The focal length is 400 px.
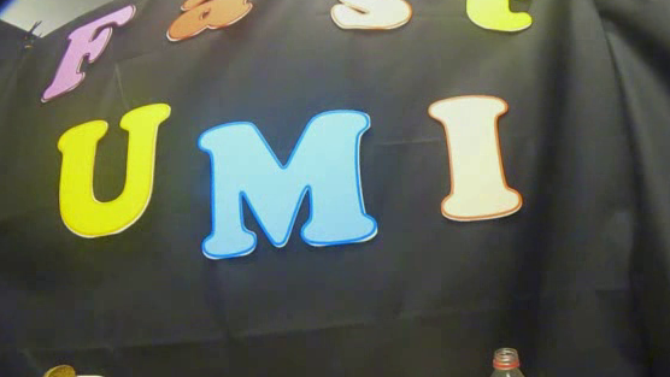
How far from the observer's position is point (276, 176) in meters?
0.779

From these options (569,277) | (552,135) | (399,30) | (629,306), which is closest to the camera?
(629,306)

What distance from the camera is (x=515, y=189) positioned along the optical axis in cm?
73.8

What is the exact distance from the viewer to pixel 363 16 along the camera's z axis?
867mm

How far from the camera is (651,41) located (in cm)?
59.8

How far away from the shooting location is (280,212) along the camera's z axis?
76.3 centimetres

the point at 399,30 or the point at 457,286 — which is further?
the point at 399,30

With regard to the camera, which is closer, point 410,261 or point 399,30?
point 410,261

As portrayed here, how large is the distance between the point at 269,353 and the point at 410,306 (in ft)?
1.008

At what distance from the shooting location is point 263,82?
83.2 cm

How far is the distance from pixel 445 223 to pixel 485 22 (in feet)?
1.930

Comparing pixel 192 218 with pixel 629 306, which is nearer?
pixel 629 306

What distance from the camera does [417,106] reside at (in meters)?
0.793

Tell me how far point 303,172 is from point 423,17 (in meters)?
0.513

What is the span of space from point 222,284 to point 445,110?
0.601m

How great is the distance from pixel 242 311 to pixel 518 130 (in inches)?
27.98

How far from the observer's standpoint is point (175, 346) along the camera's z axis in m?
0.729

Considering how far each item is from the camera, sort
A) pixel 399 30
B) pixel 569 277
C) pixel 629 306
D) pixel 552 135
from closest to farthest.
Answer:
1. pixel 629 306
2. pixel 569 277
3. pixel 552 135
4. pixel 399 30

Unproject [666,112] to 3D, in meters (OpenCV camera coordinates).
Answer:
(0.602, -0.224, 0.542)

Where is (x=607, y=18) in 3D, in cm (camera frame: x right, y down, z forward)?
(62.8, -58.1, 75.7)

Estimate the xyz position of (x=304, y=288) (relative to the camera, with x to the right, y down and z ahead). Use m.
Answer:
(-0.064, 0.212, 0.728)

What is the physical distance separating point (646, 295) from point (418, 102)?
0.631 m

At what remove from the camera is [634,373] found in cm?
48.0
